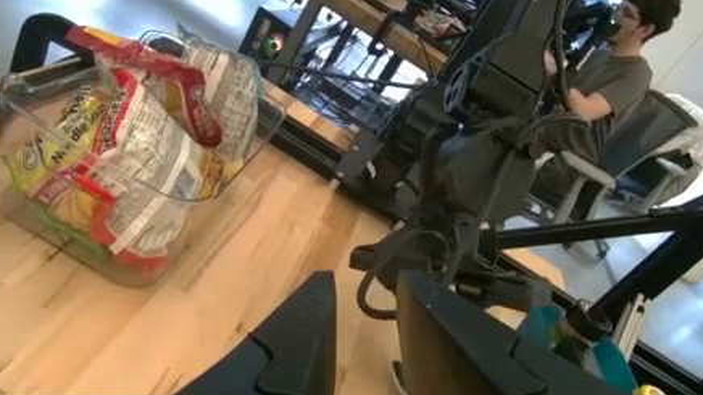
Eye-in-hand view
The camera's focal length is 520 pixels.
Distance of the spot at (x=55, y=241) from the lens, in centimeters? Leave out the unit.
39.8

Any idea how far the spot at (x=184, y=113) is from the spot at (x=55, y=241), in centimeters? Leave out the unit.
14.8

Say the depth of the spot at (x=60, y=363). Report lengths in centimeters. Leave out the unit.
33.2

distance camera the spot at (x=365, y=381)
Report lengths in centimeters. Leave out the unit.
47.1

